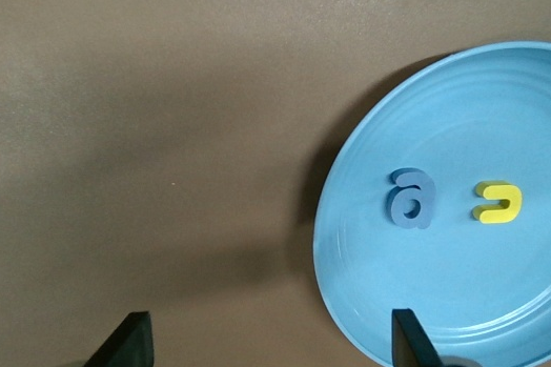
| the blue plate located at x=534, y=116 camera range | 22.0 centimetres |
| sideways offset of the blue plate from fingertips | 14.0 centimetres right |
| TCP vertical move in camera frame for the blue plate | up |
